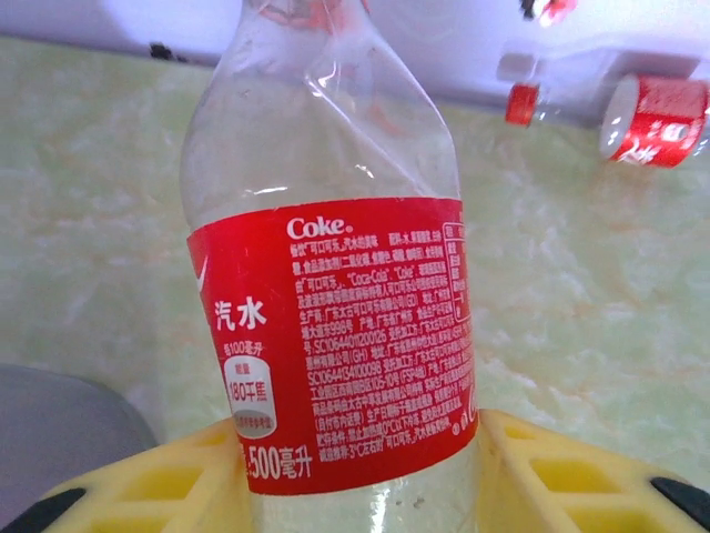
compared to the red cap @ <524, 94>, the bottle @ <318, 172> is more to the left in this shot.
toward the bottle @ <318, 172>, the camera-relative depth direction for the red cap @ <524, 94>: closer
